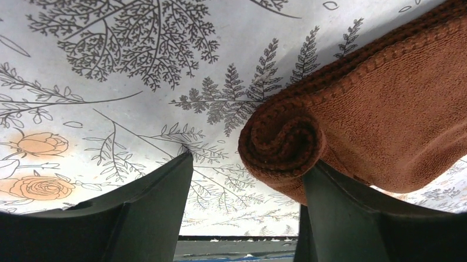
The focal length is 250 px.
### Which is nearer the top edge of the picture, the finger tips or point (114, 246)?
the finger tips

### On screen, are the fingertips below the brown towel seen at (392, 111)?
yes

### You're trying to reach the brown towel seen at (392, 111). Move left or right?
right

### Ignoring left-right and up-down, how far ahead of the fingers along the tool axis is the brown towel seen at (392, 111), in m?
0.018

